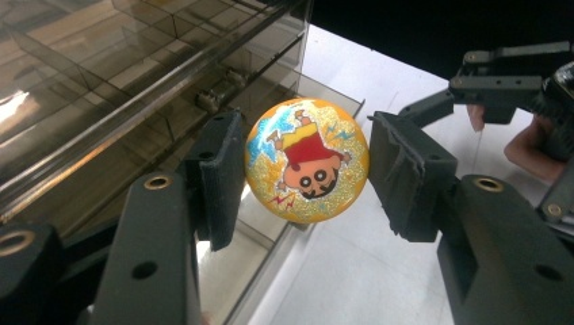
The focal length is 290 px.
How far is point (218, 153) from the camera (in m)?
0.079
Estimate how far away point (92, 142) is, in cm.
11.4
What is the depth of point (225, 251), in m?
0.197
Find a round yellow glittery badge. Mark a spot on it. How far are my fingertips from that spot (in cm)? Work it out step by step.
Where the fingertips would meet: pixel (300, 149), depth ≈ 10.8 cm
Round yellow glittery badge: pixel (305, 148), depth ≈ 9.3 cm
Forward = object depth - fingertip depth = 9.3 - 10.8 = -1.5 cm
Right of the fingertips ≈ 0.1 cm
Down from the fingertips ≈ 0.0 cm
Straight-line distance = √(forward² + right² + down²) = √((-1.5)² + 0.1² + 0.0²) = 1.5 cm
